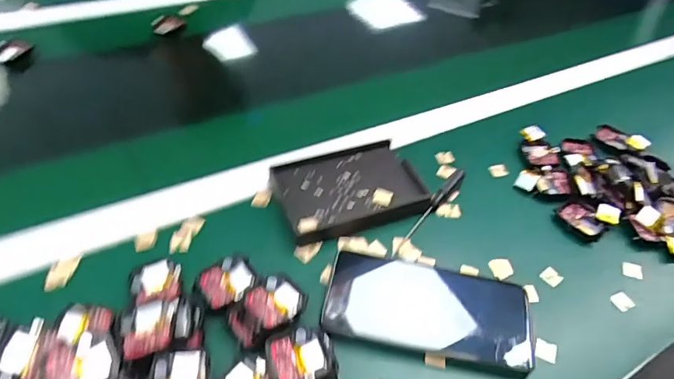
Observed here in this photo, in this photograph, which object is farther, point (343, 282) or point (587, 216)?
point (587, 216)

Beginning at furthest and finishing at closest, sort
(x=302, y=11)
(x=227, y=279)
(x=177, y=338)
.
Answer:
(x=302, y=11)
(x=227, y=279)
(x=177, y=338)

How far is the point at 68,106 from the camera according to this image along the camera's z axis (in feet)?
3.408

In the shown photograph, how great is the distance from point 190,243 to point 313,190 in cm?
12.2

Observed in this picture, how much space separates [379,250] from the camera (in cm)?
42.4

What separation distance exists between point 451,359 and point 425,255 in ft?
0.319

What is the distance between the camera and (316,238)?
16.50 inches

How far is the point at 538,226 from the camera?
0.451 meters

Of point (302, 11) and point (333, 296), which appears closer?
point (333, 296)

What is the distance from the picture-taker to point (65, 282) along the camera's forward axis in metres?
0.380

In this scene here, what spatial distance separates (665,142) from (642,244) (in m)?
0.241

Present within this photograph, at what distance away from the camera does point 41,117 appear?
1.047 m

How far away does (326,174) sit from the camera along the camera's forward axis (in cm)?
46.7

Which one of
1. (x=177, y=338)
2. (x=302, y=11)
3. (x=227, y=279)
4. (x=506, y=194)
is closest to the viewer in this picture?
(x=177, y=338)

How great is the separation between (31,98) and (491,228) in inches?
39.11

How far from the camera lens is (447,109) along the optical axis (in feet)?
1.901

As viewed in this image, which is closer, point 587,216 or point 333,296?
point 333,296

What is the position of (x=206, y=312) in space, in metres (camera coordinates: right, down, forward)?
(-0.097, 0.092, 0.354)

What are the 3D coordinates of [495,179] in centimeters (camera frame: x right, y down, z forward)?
(17.0, -1.1, 49.5)

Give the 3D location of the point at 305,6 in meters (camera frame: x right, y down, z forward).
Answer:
(-0.060, -0.355, 0.909)

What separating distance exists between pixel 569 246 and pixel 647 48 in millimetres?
500

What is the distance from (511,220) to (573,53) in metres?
0.453

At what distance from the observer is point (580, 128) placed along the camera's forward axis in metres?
0.581
